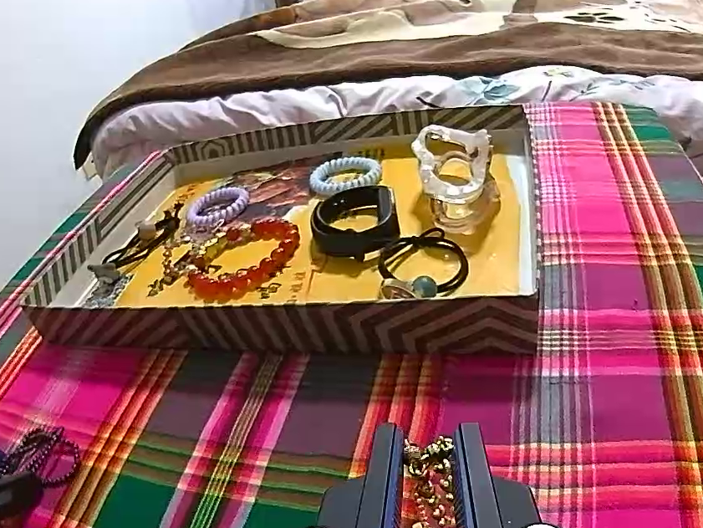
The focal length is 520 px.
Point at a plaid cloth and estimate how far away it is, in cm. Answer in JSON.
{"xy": [664, 427], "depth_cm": 18.7}
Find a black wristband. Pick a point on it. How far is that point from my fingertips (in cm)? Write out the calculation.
Where the fingertips would meet: pixel (426, 452), depth ≈ 12.9 cm
Black wristband: pixel (334, 242), depth ≈ 28.9 cm
Forward = object depth - fingertip depth = 28.9 - 12.9 = 16.0 cm
Right of the fingertips ≈ -5.1 cm
Down from the fingertips ≈ -7.5 cm
Distance = √(forward² + right² + down²) = √(16.0² + (-5.1)² + (-7.5)²) = 18.4 cm
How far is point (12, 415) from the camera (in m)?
0.240
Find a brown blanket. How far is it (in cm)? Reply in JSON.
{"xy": [483, 38], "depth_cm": 85.6}
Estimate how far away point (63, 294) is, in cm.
30.7
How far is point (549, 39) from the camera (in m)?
0.840
